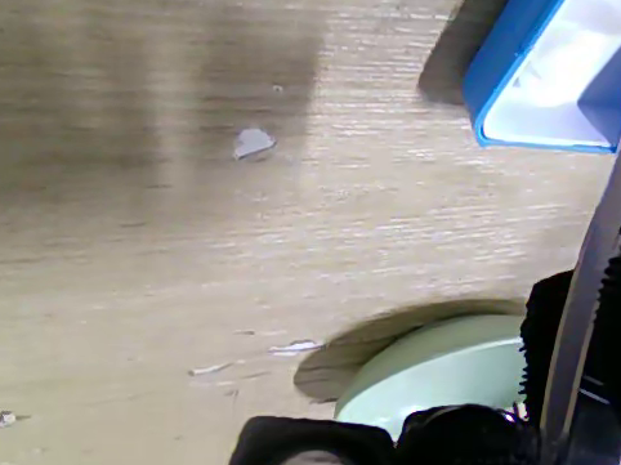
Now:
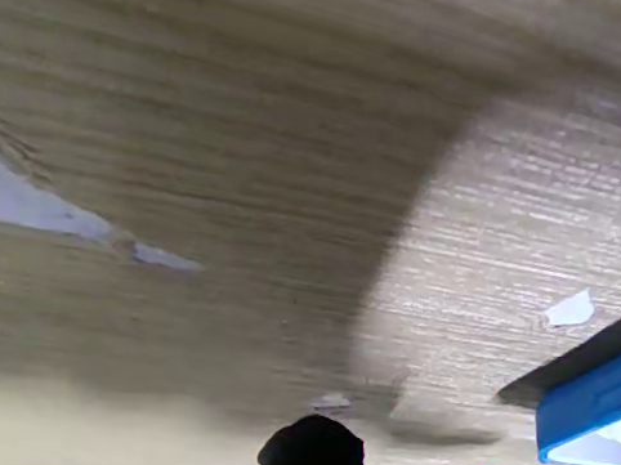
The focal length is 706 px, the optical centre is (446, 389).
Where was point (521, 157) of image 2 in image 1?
out of view
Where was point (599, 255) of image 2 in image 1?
out of view
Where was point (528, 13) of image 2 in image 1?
out of view
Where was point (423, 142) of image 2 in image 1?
out of view
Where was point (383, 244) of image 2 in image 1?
out of view
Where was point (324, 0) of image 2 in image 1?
out of view
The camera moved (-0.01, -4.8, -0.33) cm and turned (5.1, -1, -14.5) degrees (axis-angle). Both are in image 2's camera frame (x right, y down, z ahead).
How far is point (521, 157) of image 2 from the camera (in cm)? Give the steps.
In image 1: out of view, so can't triangulate
Depth ≈ 8.2 cm
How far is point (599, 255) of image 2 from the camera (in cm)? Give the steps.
In image 1: out of view, so can't triangulate
Depth ≈ 10.1 cm
